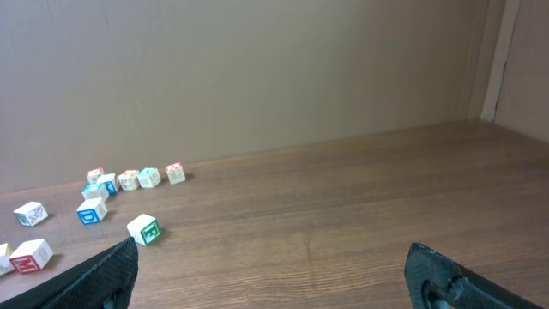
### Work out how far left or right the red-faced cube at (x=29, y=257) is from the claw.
Left 32.7 centimetres.

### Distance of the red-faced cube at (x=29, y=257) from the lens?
37.0 centimetres.

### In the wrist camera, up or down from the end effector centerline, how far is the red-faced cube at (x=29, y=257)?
Down 21.0 centimetres.

